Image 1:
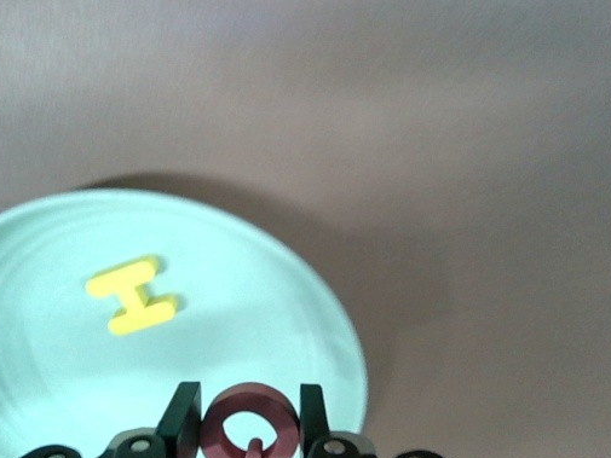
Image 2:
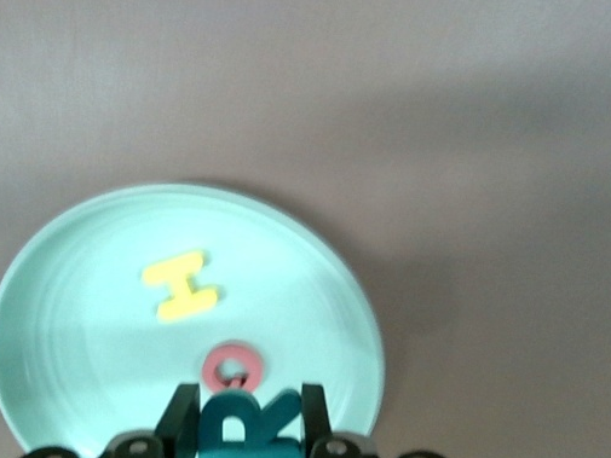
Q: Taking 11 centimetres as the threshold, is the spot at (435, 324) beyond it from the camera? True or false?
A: True
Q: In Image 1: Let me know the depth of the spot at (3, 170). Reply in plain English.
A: The depth of the spot at (3, 170) is 18.9 centimetres.
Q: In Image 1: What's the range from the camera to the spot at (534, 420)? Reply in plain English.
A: The spot at (534, 420) lies at roughly 25.4 centimetres from the camera.
